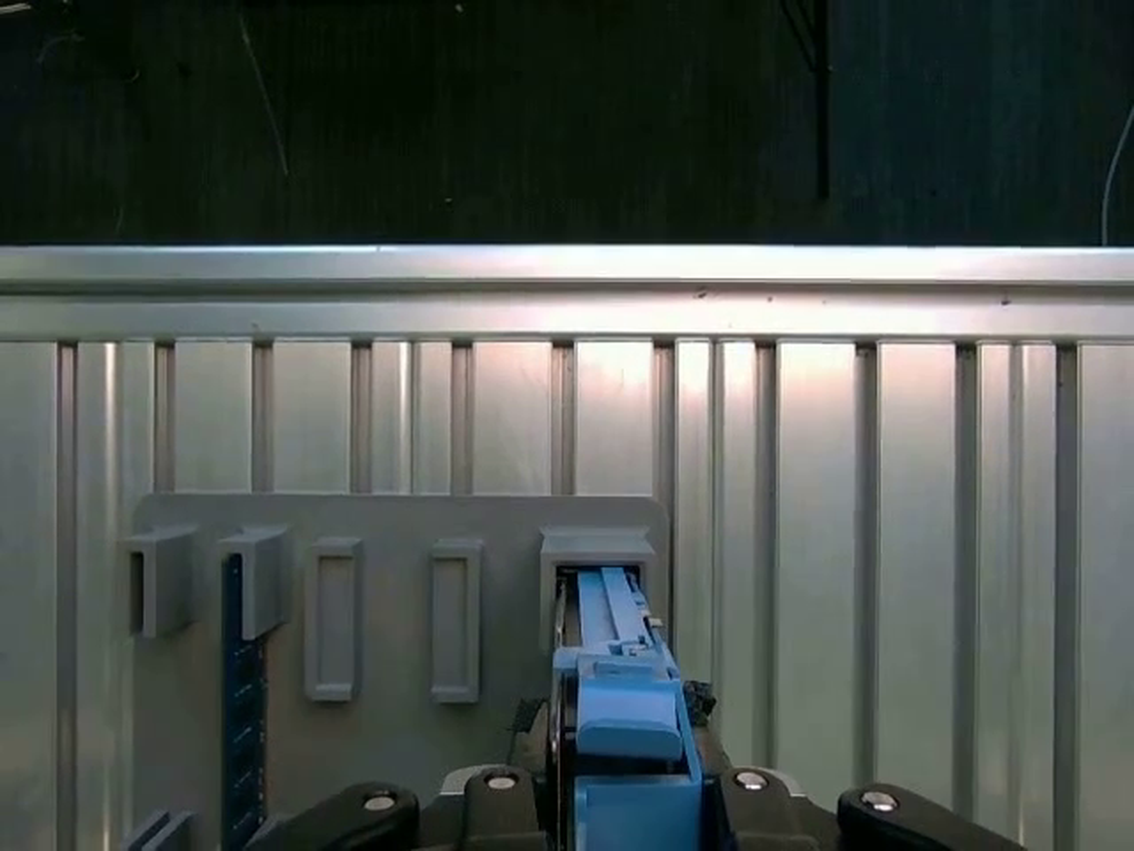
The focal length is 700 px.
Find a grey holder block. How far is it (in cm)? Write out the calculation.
Pixel: (454, 557)
Edge pixels: (457, 539), (457, 702)
Span in pixels = 702 − 539 = 163 px
Actual span ≈ 6.0 cm
Distance = focal length × actual span / span in pixels = 700 × 6.0 / 163 = 25.8 cm
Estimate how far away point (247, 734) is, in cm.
25.5
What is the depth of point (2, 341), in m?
0.275
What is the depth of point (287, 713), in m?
0.267
